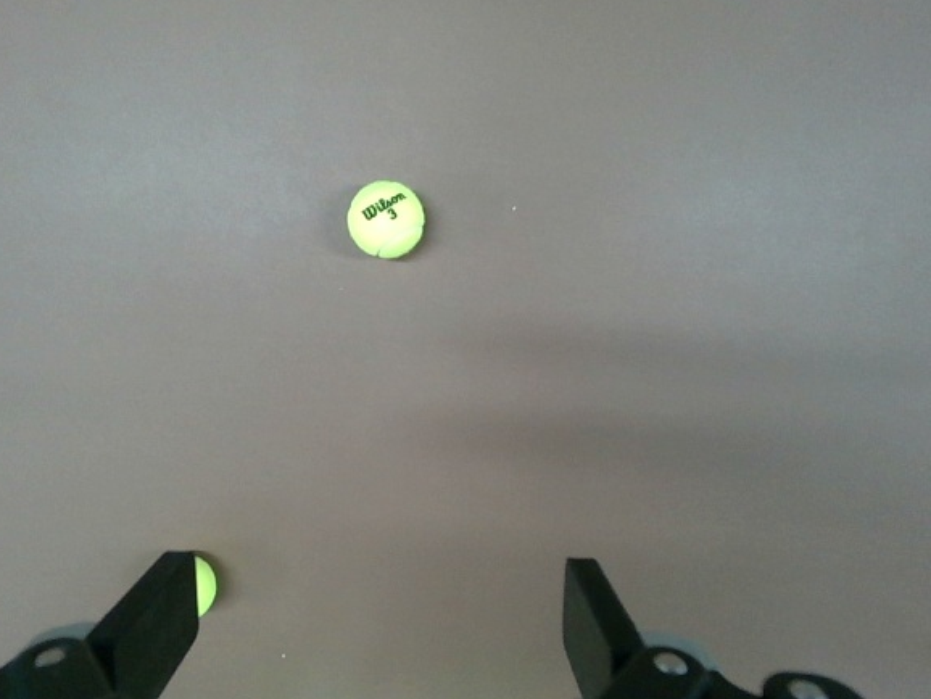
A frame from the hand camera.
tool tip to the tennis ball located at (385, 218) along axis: 39.1 cm
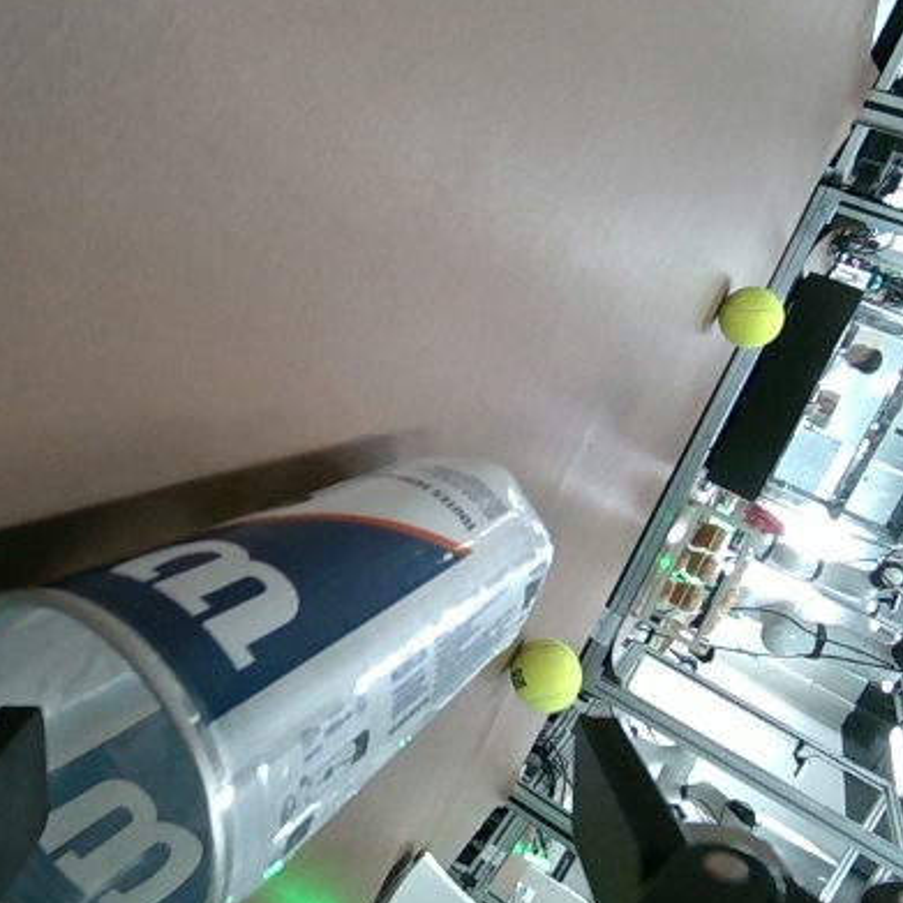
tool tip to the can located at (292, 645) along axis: 1.5 cm
